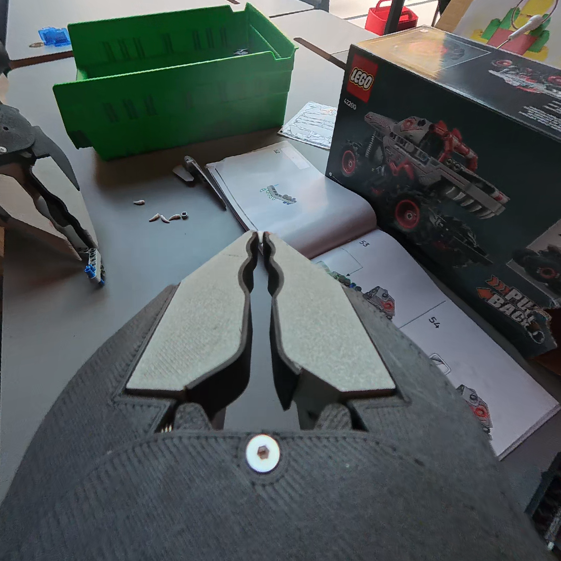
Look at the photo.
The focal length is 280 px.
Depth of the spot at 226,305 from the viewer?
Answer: 3.5in
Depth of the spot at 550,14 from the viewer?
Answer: 9.5in
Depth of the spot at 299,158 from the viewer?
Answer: 14.5in
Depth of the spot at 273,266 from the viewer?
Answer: 4.2in
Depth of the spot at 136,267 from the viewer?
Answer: 10.7in
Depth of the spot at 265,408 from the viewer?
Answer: 8.4in
